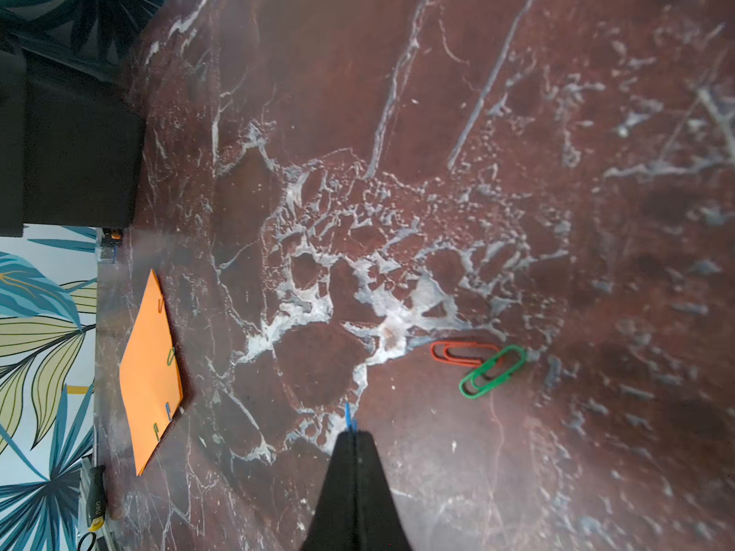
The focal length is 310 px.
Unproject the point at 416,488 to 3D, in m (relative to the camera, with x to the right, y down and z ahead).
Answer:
(0.021, 0.086, 0.137)

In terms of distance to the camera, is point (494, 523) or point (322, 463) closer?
point (494, 523)

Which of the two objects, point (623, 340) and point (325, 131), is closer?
point (623, 340)

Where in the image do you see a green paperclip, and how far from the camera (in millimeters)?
(491,372), 117 millimeters

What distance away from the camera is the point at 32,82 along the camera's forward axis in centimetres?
28.0

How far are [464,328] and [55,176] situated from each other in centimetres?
44.9

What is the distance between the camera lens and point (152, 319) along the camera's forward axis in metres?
0.347

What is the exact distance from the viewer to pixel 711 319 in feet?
0.275

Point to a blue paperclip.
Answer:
(350, 422)

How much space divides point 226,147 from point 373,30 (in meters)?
0.147

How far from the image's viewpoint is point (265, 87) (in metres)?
0.207

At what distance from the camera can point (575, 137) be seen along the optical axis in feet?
0.330

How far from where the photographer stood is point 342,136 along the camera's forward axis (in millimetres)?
163

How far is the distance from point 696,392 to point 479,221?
7.3 centimetres

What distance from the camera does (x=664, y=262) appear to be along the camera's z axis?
89 millimetres

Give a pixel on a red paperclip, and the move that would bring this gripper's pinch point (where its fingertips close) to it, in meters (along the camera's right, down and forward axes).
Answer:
[457,351], offset (0.040, -0.021, 0.029)

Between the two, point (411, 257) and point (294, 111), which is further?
point (294, 111)

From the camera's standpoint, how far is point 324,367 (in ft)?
0.564

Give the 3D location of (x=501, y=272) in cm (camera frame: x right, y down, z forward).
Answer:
(4.8, -0.1, 11.5)

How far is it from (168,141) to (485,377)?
36.7 centimetres
